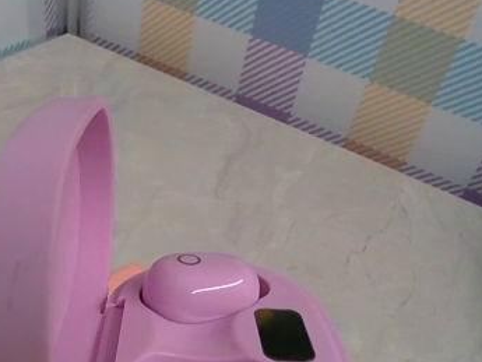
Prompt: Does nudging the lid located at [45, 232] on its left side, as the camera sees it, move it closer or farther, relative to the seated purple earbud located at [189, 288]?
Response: closer

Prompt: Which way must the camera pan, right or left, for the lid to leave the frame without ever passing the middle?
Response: right

